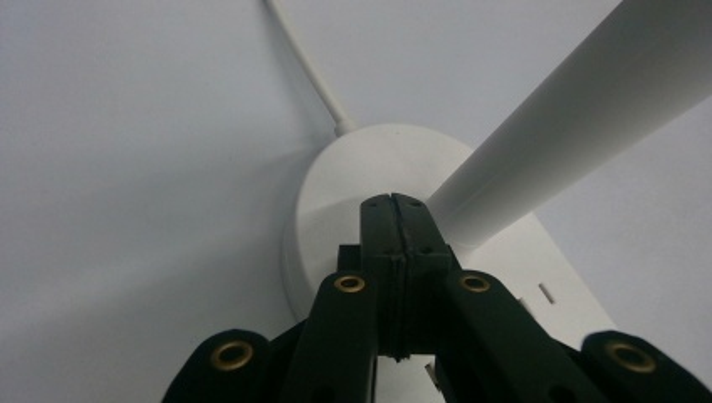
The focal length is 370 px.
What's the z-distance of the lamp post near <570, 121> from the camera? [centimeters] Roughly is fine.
Roughly 7 cm
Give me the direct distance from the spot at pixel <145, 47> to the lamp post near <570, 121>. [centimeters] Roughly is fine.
Roughly 17 cm
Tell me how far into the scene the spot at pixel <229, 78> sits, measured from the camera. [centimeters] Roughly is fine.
Roughly 17 cm
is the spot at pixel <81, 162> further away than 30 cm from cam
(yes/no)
No
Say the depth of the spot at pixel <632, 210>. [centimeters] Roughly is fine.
Roughly 22 cm
